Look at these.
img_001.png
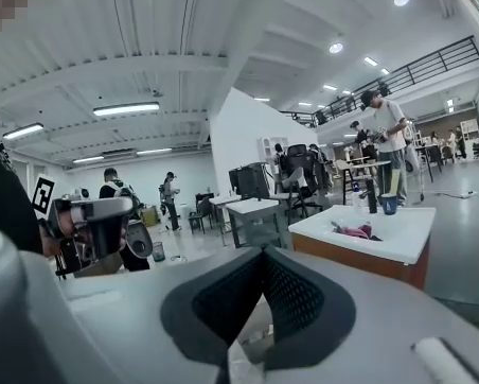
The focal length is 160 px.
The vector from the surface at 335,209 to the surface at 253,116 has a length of 14 ft.
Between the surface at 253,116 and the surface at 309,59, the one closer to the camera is the surface at 253,116.
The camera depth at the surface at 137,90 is 7 ft.
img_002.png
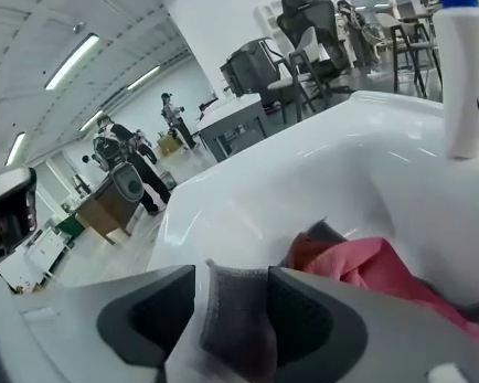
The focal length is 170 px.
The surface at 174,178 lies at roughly 10 ft from the camera.
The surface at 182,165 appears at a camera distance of 11 ft.
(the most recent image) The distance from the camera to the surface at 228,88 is 7 ft.
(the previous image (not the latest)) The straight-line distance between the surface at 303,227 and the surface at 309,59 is 27 ft.
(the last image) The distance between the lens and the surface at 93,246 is 8 ft.
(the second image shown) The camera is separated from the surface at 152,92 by 13 ft.
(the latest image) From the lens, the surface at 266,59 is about 6 ft away.
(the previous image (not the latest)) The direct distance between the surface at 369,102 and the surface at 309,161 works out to 4 ft.
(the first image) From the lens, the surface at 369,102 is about 4 ft away.
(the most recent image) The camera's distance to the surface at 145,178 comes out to 7 ft.
